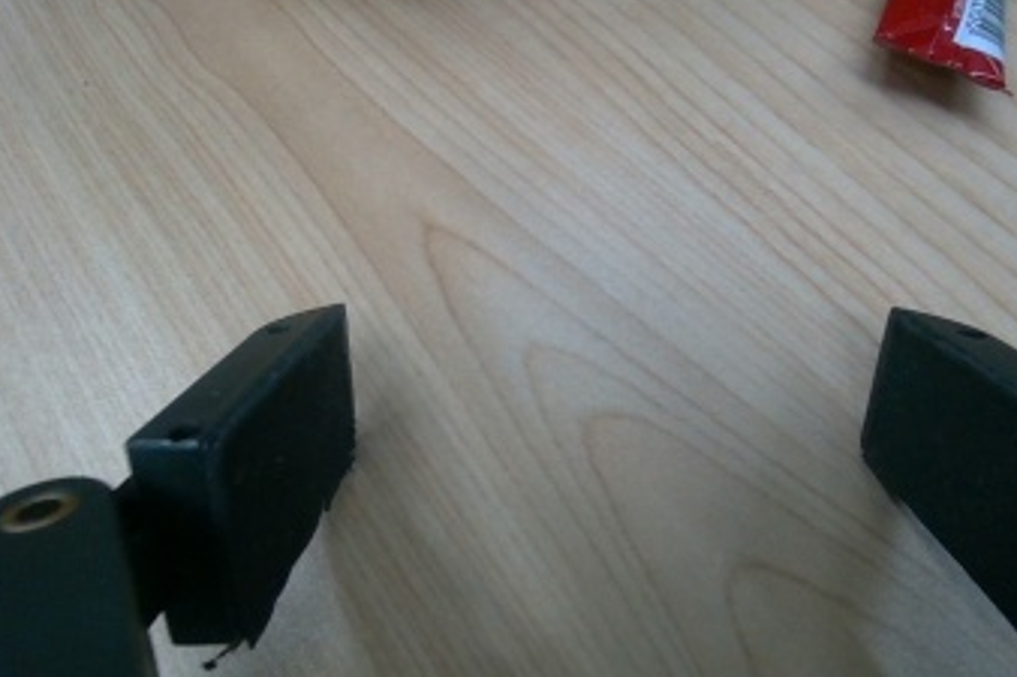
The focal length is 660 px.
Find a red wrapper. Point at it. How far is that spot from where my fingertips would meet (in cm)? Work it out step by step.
Where the fingertips would meet: at (594, 365), depth ≈ 11.2 cm
Red wrapper: at (949, 7), depth ≈ 12.7 cm
Ahead = object depth − fingertip depth = 12.7 − 11.2 = 1.5 cm
Right of the fingertips ≈ 7.1 cm
Down from the fingertips ≈ -6.9 cm
Total distance = √(ahead² + right² + down²) = √(1.5² + 7.1² + (-6.9)²) = 10.0 cm
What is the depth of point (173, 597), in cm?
6.4
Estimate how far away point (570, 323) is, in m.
0.11
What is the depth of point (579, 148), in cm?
12.9
